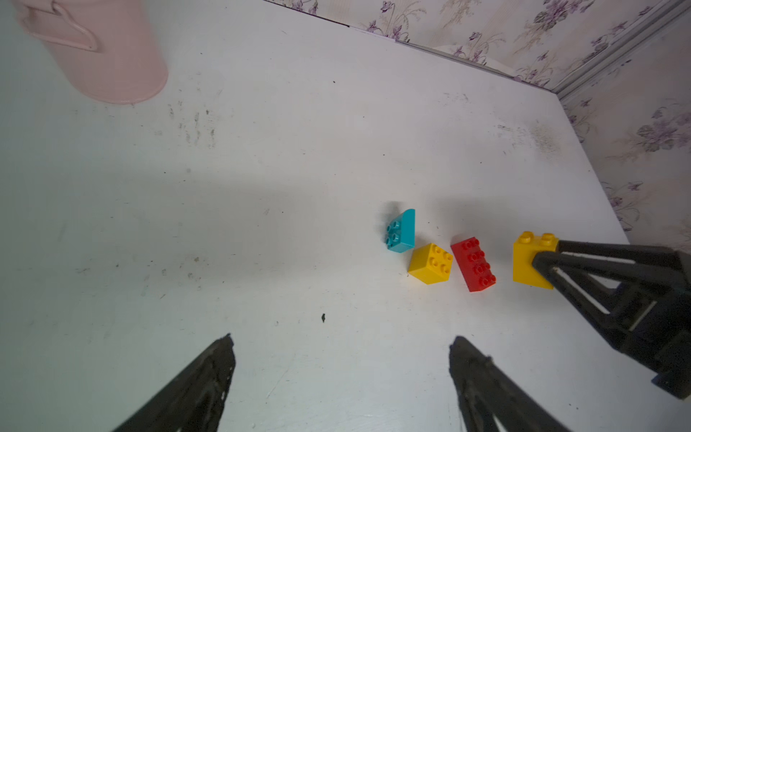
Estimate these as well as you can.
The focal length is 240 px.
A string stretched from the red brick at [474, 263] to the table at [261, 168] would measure 30 centimetres.
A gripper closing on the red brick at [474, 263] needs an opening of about 4 centimetres.
